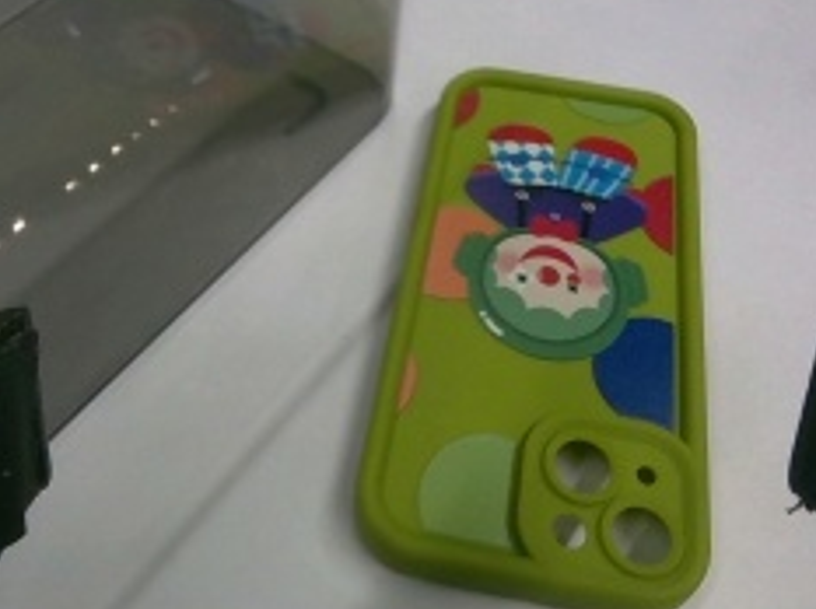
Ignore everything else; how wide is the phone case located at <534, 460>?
About 0.073 metres
